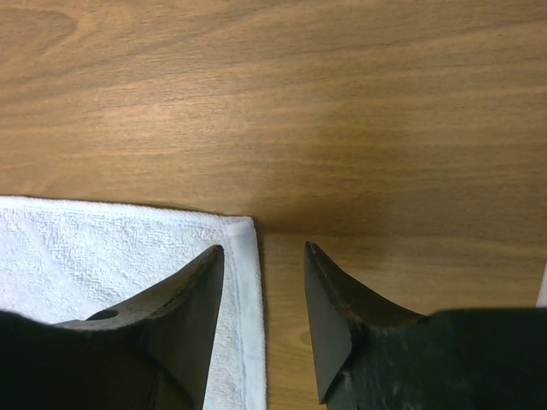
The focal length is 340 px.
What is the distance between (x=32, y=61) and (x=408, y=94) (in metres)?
0.18

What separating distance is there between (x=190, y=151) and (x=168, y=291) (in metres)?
0.09

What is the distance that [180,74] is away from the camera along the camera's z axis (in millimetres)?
149

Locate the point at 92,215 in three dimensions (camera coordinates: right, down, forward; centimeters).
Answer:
(-10.0, 0.4, 18.3)

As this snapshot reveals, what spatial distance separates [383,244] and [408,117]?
5.7 cm

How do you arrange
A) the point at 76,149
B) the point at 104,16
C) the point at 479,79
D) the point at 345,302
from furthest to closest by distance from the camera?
the point at 76,149 → the point at 104,16 → the point at 479,79 → the point at 345,302

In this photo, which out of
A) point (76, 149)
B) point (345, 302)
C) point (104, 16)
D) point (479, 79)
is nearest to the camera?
point (345, 302)

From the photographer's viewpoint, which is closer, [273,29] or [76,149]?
[273,29]

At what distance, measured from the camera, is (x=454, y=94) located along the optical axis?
0.13 metres

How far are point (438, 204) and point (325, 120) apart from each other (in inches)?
2.38

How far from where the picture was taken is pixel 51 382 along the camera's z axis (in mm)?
40

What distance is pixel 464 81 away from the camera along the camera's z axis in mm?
127

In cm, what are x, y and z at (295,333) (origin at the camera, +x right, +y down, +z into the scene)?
(1.1, 6.8, 18.2)

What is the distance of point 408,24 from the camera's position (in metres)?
0.12

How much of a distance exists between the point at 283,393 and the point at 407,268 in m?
0.11

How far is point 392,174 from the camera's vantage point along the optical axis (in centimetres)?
14.4

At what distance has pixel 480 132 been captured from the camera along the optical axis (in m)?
0.13

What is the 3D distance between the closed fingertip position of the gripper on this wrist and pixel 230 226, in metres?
0.03

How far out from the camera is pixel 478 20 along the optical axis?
0.393ft

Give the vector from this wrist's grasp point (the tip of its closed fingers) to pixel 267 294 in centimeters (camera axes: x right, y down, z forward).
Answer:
(0.1, 2.6, 2.8)

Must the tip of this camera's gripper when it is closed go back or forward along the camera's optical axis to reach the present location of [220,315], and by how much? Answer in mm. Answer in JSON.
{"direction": "forward", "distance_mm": 38}

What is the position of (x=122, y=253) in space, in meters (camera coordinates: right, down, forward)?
(-0.085, 0.026, 0.188)

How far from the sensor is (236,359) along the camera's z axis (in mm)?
196

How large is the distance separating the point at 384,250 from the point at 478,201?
0.145 ft

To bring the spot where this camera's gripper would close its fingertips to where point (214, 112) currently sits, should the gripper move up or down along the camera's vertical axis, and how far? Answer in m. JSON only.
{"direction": "up", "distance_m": 0.062}

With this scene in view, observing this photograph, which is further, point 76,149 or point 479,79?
point 76,149

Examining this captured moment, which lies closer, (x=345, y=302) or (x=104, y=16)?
(x=345, y=302)
